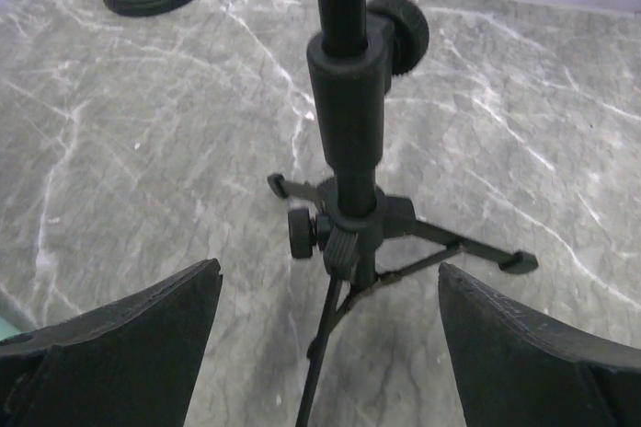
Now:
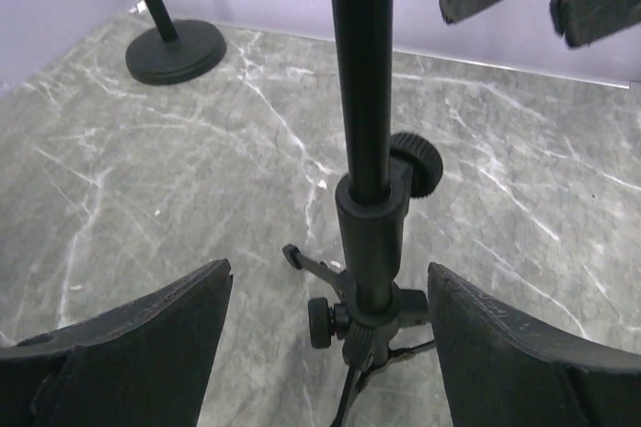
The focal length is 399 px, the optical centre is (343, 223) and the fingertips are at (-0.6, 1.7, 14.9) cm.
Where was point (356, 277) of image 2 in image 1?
[336, 172]
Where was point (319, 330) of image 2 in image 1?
[300, 238]
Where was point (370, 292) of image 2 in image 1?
[351, 186]
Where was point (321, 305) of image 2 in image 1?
[302, 215]
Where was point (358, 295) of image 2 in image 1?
[339, 196]
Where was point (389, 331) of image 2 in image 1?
[373, 240]
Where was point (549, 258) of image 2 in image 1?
[543, 187]
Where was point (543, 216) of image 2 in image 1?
[539, 146]
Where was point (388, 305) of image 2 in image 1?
[371, 208]
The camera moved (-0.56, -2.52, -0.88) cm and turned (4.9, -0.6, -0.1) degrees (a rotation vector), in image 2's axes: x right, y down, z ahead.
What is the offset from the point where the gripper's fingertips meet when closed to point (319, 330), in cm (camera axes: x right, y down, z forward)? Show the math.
Same point in image 1: (300, 238)
Lens distortion: small
With the camera's turn undone = (300, 238) rotated by (-4.9, 0.6, 0.1) degrees = (304, 272)
Disparity in y = 272 - 330 = -58 px
Pixels from centre = 272 - 223 = 49 px
Depth = (focal length * move down - pixels from centre * move ahead) / disparity = (399 * (-2.52) - 49 * (-0.88)) / (-58) = (-1005.48 - (-43.12)) / (-58) = -962.36 / (-58) = 16.6 cm
Right of the camera = (x - centre x) * depth / focal length = (319 - 343) * 16.6 / 399 = -1.0 cm
Down from the camera = (y - centre y) * depth / focal length = (330 - 223) * 16.6 / 399 = 4.5 cm
From the fingertips = (right, down, depth) - fingertips = (-1.0, 4.5, 16.6) - (-0.6, 1.7, 14.9) = (-0.4, 2.8, 1.7) cm
If I closed now, would that point be between the fingertips? no
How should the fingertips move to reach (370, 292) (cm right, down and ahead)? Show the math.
Same point in image 1: (351, 186)
Lens distortion: small
With the camera's turn undone = (351, 186) rotated by (-4.9, 0.6, 0.1) degrees = (355, 220)
Disparity in y = 220 - 292 = -72 px
Pixels from centre = 220 - 223 = -3 px
Depth = (focal length * move down - pixels from centre * move ahead) / disparity = (399 * (-2.52) - (-3) * (-0.88)) / (-72) = (-1005.48 - 2.64) / (-72) = -1008.12 / (-72) = 14.0 cm
Right of the camera = (x - centre x) * depth / focal length = (370 - 343) * 14.0 / 399 = 0.9 cm
Down from the camera = (y - centre y) * depth / focal length = (292 - 223) * 14.0 / 399 = 2.4 cm
From the fingertips = (right, down, depth) - fingertips = (0.9, 2.4, 14.0) - (-0.6, 1.7, 14.9) = (1.5, 0.7, -0.9) cm
If I closed now, would that point be between the fingertips? yes
